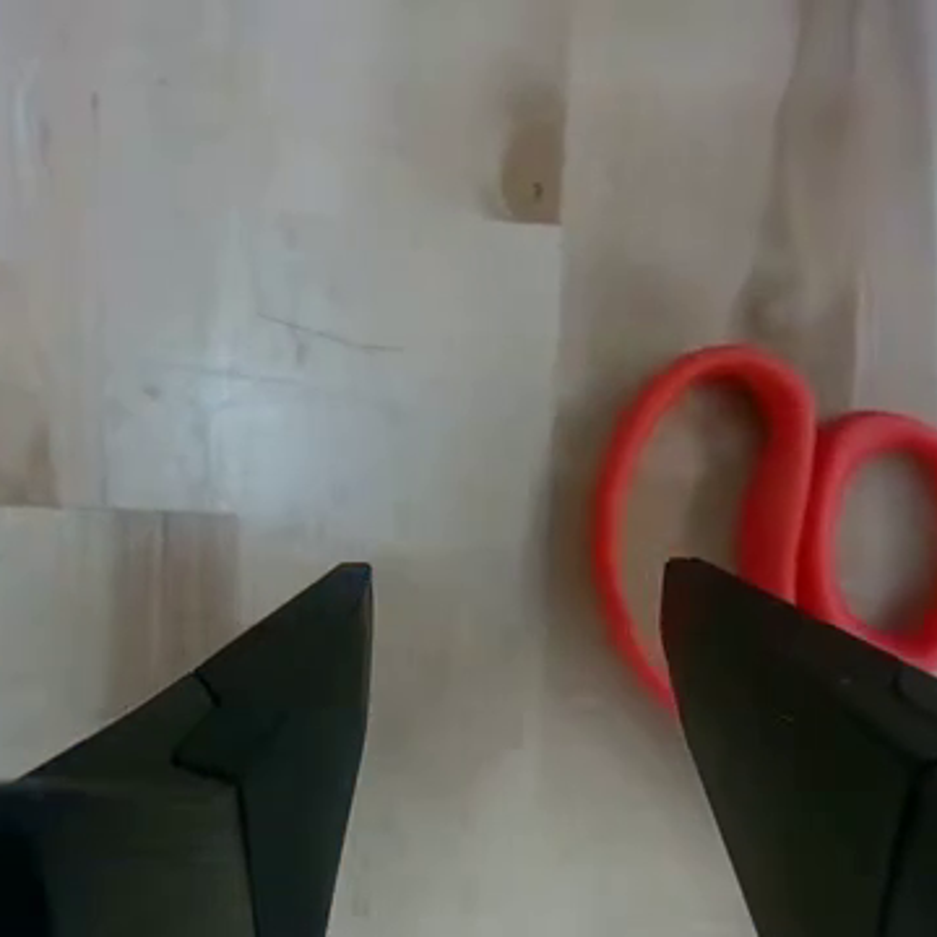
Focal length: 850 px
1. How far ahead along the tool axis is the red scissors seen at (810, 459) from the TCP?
2.0 centimetres or so.
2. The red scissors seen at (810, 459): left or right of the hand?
That's right.
